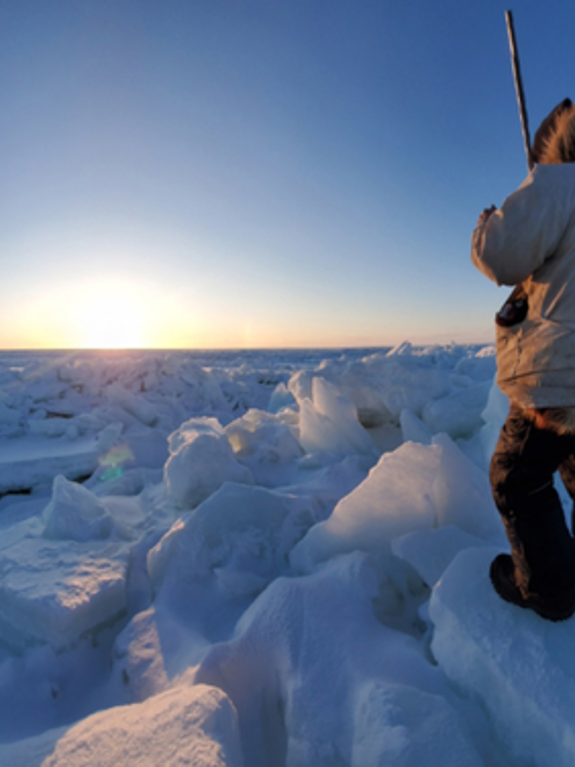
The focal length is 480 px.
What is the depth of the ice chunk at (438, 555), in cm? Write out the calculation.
Edge pixels: (426, 584), (482, 540)
Physical size ≈ 23.6 cm
Apparent size = √((482 − 426)² + (584 − 540)²) = 71 px
Depth = focal length × physical size / apparent size = 480 × 23.6 / 71 = 159.5 cm
